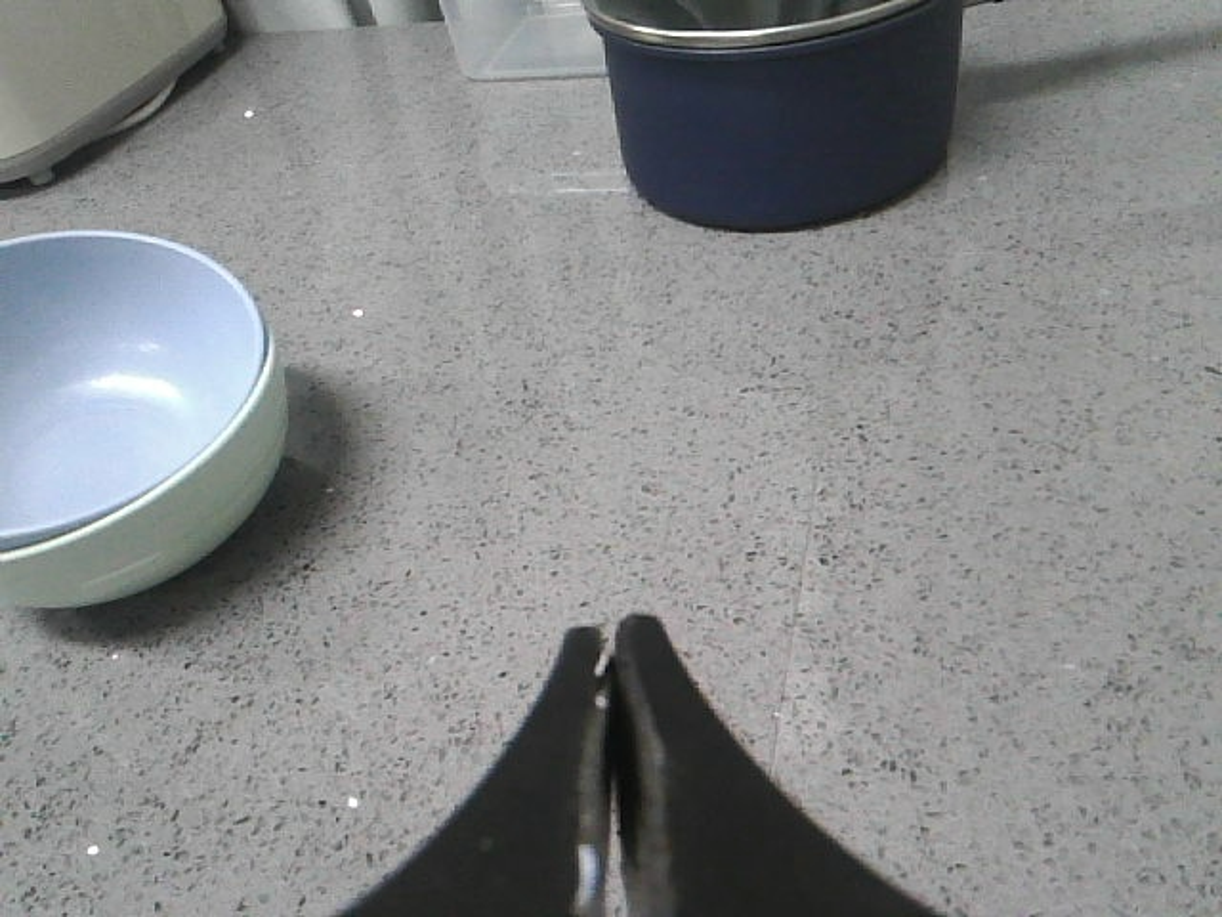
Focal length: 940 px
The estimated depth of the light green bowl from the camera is 286 mm.
